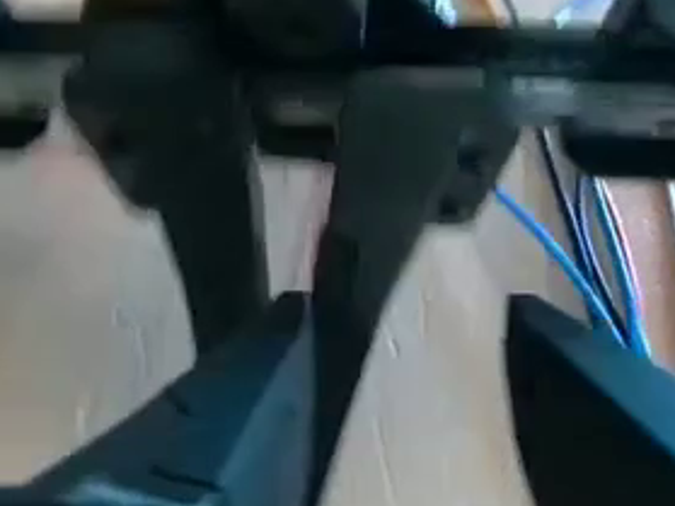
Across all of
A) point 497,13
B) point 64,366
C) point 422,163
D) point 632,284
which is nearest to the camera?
point 422,163

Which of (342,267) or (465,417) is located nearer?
(342,267)

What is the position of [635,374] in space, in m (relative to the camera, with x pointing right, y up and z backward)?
(0.030, -0.012, -0.080)

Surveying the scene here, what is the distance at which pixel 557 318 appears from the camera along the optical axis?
0.315 ft

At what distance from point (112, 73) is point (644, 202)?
0.19 m

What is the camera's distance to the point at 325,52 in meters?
0.13

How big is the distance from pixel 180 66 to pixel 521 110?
0.196 ft

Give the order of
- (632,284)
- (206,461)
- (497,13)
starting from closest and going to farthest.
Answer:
(206,461) → (632,284) → (497,13)

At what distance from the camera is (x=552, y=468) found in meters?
0.09

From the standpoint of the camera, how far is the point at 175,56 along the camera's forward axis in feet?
0.41

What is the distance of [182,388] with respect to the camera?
0.07m

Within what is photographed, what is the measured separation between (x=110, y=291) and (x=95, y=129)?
60 millimetres

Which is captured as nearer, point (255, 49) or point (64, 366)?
point (255, 49)

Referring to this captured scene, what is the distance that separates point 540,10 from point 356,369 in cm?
24.4

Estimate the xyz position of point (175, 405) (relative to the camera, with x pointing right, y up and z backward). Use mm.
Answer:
(-15, -14, -72)

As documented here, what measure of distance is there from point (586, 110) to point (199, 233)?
75 millimetres

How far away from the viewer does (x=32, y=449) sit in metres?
0.15

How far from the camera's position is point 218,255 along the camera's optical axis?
130 mm

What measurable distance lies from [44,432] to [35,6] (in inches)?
5.92

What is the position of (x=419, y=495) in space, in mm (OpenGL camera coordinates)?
(17, -50, -166)

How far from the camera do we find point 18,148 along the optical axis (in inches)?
6.77

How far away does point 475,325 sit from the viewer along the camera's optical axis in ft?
0.66
